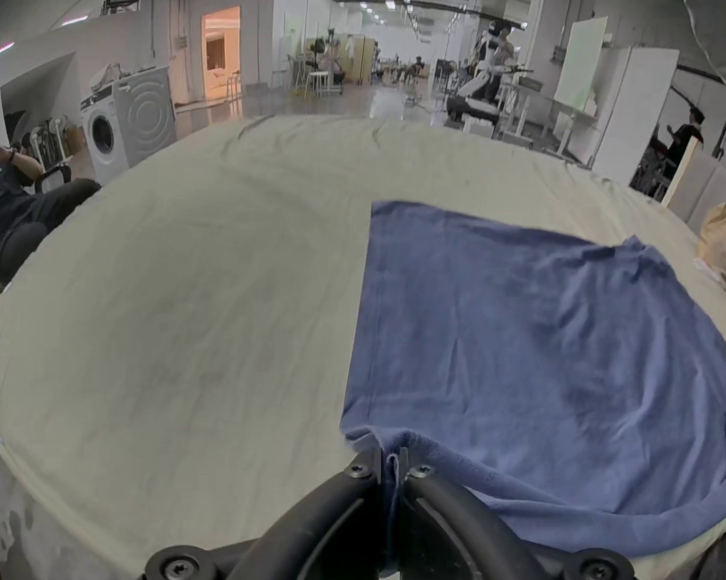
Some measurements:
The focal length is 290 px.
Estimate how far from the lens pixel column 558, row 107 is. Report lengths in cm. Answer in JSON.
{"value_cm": 314}

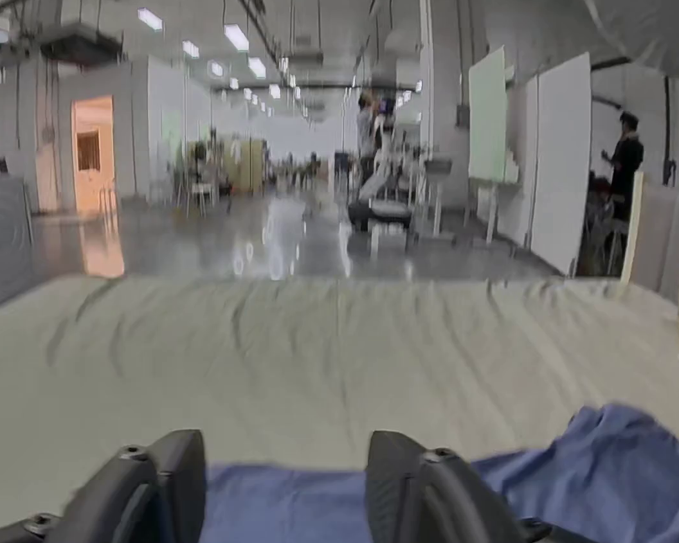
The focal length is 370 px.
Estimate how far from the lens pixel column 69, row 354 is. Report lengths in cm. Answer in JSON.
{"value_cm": 52}

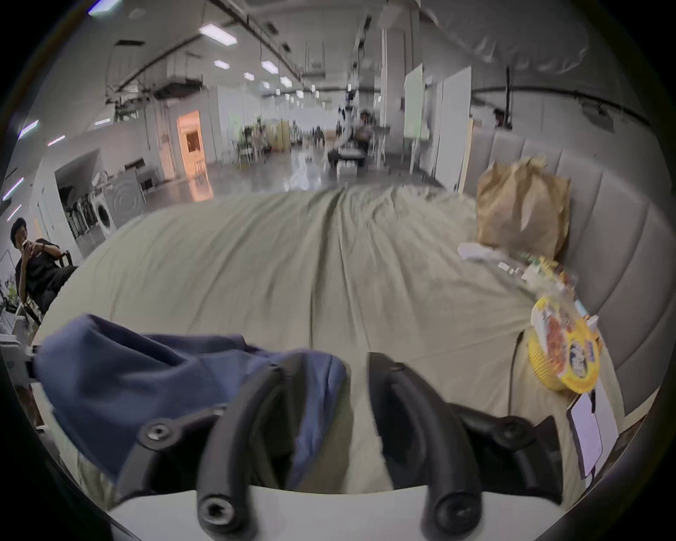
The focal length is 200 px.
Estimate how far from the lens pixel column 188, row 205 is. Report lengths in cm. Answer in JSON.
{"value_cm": 76}

